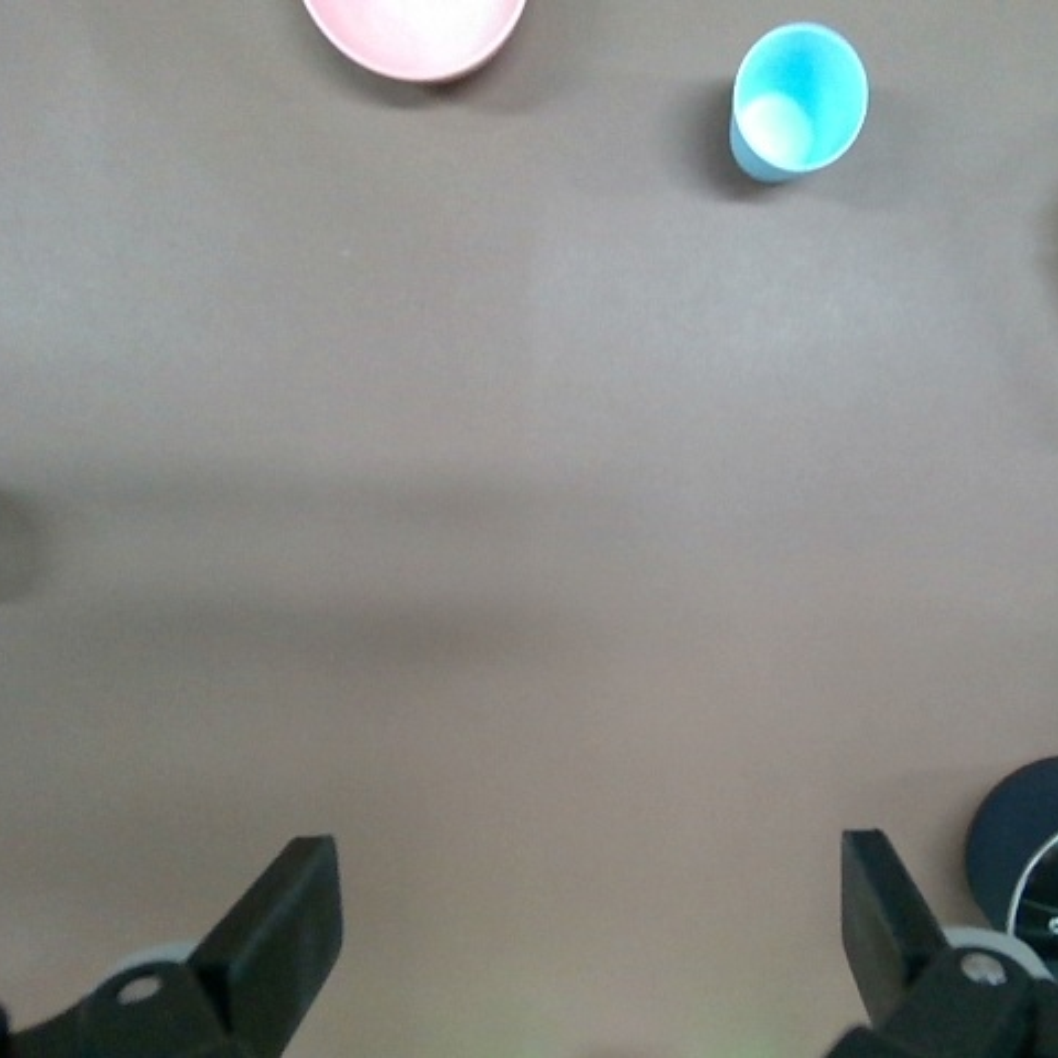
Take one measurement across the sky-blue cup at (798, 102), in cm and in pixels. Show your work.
Physical size ≈ 8.3 cm
Opposite edges: (732, 102), (867, 102)
Apparent size = 867 - 732 = 135 px
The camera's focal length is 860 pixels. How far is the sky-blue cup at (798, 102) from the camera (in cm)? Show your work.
Distance from the camera = focal length · physical size / apparent size = 860 · 8.3 / 135 = 52.9 cm
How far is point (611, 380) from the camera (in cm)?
58.1
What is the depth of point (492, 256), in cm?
56.3
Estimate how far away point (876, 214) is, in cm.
56.9
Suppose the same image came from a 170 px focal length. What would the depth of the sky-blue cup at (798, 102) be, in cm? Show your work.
Distance from the camera = focal length · physical size / apparent size = 170 · 8.3 / 135 = 10.5 cm
